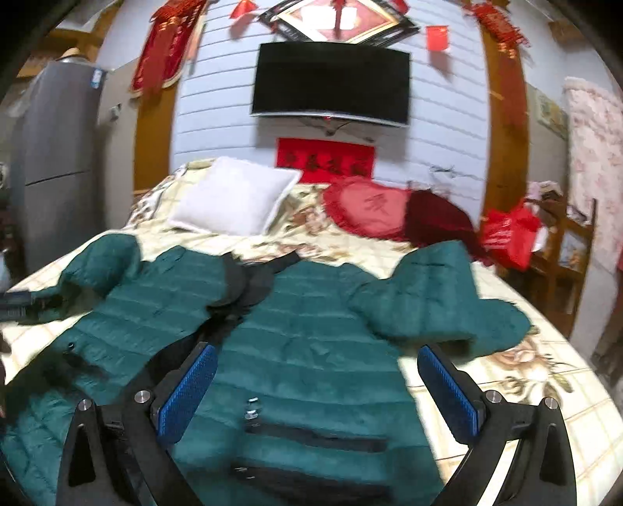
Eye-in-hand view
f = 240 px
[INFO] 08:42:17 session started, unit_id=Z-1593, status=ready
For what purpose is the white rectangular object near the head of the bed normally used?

Resting one's head

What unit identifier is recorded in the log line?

The recorded unit identifier is Z-1593.

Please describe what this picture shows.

A teal quilted jacket lies spread out on a bed with a floral cover, in a room with pillows, a wall-mounted screen and red decorations, while black gripper jaws with blue pads are visible in the foreground.

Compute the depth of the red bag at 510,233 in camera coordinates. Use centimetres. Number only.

82.6

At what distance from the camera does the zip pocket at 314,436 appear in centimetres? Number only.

15.5

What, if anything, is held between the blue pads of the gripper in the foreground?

Nothing is held between the blue pads.

